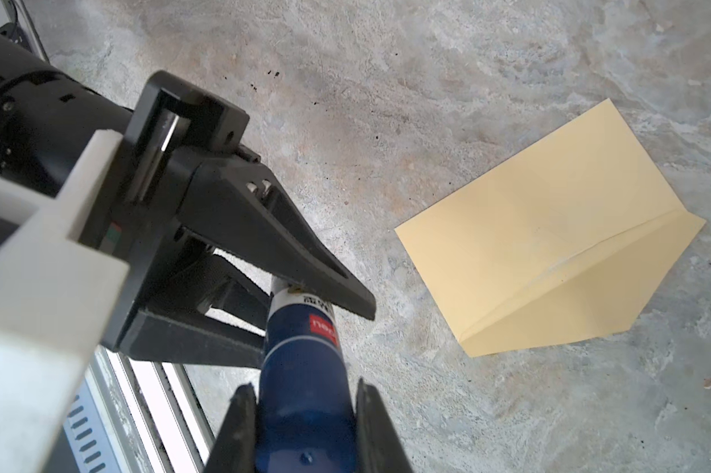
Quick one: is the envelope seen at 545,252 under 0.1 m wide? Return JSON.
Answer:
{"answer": false}
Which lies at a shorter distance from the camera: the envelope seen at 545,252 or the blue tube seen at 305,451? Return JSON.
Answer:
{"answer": "blue tube"}
